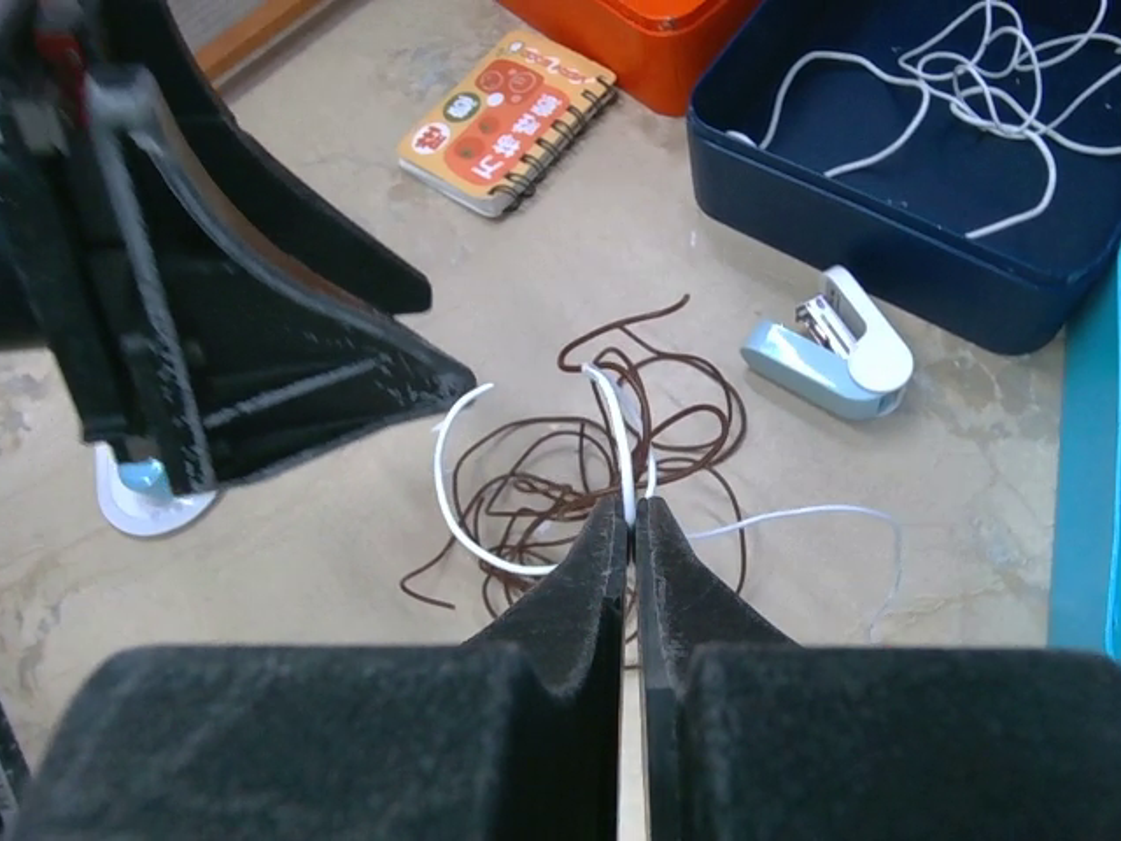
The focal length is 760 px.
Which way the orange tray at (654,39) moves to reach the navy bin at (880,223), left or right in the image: right.
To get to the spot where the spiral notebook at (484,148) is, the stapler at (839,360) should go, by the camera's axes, 16 cm to the left, 12 cm up and 9 cm forward.
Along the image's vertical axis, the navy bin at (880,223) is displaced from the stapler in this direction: up.
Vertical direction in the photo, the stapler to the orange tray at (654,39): up.
